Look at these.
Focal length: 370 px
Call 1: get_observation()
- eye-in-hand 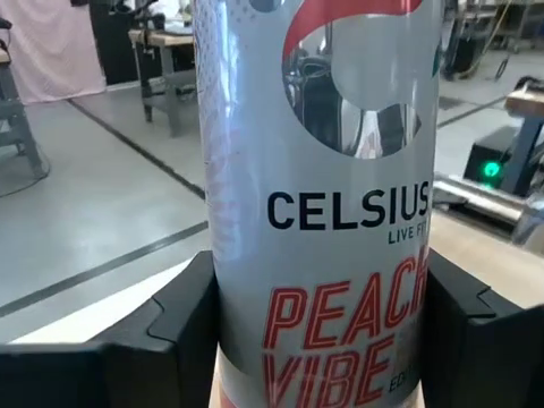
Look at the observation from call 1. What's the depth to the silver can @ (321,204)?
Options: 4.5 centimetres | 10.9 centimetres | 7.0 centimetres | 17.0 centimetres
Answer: 7.0 centimetres
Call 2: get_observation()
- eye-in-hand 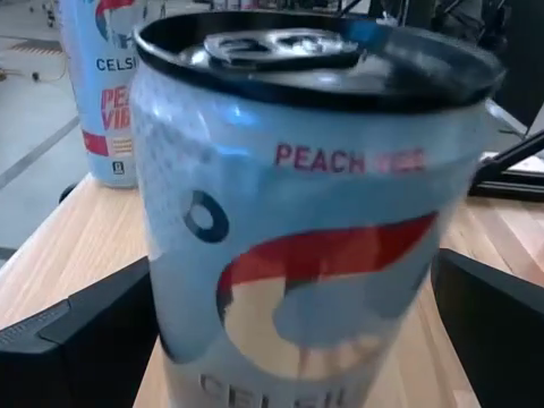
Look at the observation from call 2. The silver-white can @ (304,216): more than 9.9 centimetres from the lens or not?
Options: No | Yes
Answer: No
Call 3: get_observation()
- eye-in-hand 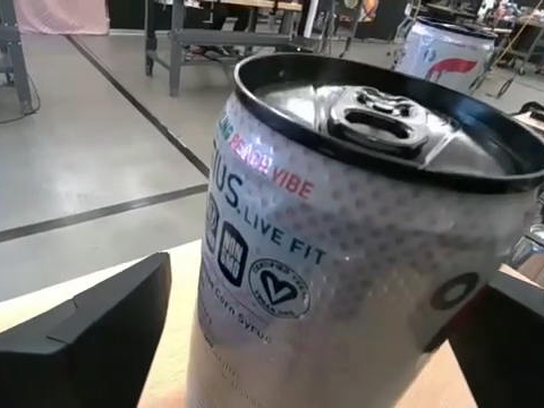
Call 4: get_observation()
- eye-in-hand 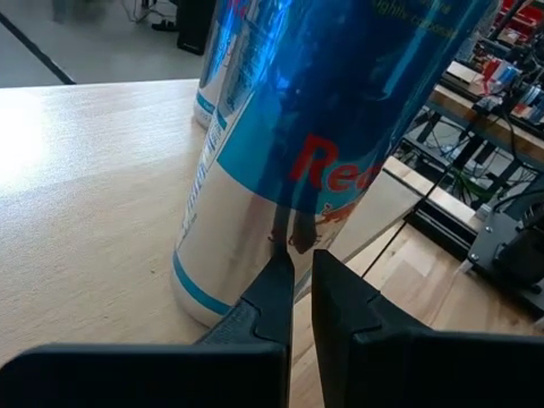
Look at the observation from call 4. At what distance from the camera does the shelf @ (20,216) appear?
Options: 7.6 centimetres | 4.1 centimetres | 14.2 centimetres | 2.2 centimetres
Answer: 14.2 centimetres
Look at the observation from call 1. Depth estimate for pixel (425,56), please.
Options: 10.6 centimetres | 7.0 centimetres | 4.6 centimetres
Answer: 7.0 centimetres
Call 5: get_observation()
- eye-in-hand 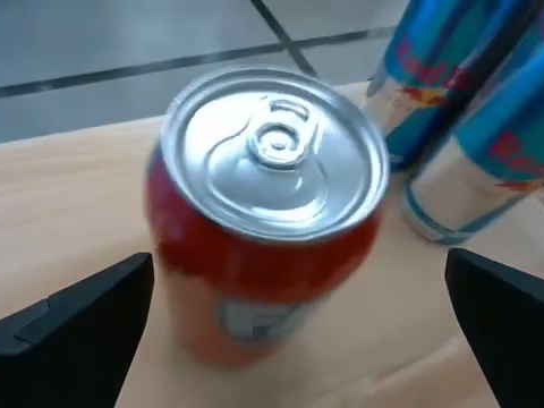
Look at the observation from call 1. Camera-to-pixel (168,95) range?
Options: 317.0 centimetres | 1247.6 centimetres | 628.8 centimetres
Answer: 317.0 centimetres
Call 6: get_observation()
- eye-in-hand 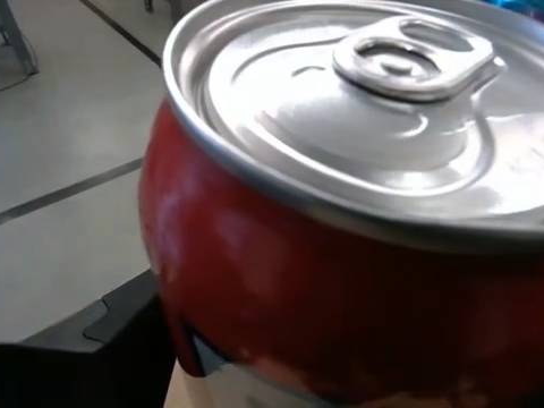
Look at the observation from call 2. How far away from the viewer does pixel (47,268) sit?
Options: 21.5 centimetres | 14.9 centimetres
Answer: 21.5 centimetres
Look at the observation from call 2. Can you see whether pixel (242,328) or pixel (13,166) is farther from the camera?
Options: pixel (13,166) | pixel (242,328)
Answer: pixel (13,166)
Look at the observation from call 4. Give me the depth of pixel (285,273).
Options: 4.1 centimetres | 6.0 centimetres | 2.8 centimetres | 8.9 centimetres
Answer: 8.9 centimetres
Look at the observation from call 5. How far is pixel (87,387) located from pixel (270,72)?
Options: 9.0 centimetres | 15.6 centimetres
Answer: 9.0 centimetres
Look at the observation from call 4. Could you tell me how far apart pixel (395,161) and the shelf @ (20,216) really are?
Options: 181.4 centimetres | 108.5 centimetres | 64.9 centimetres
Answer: 64.9 centimetres
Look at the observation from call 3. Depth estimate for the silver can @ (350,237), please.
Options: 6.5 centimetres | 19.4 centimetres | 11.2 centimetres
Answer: 6.5 centimetres
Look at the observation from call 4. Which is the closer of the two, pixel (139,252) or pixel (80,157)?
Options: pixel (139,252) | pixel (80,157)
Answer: pixel (139,252)
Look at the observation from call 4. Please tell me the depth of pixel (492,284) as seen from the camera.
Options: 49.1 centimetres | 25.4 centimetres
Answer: 49.1 centimetres
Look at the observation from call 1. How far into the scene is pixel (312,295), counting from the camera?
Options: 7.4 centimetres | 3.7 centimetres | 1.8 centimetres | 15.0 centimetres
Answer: 7.4 centimetres
